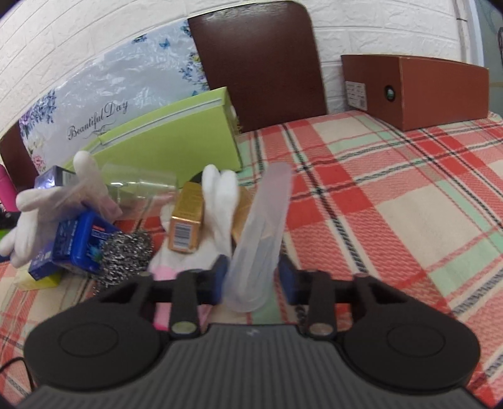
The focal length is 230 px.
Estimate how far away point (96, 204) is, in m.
0.185
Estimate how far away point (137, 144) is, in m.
0.251
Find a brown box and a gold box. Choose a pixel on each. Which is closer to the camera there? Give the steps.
Brown box: at (418, 91), depth ≈ 24.1 cm
Gold box: at (187, 217), depth ≈ 18.1 cm
Depths: 18.1 < 24.1
Answer: gold box
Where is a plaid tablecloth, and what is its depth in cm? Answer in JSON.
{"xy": [393, 195], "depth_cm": 19.5}
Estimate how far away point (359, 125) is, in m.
0.321
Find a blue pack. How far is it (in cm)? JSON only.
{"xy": [75, 242], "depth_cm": 16.1}
